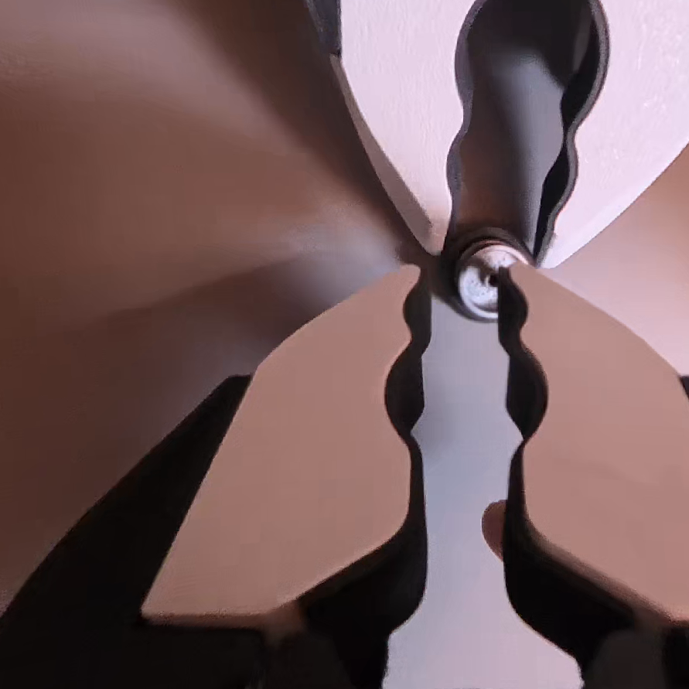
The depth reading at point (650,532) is 0.067 meters.
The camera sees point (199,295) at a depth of 0.169 meters.
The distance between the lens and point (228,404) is 0.096 meters.
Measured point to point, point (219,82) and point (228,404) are 0.101 meters apart.
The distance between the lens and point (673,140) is 0.109 meters.
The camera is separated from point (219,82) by 0.162 meters.
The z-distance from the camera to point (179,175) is 0.166 meters.
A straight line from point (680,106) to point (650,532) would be 0.080 meters long.
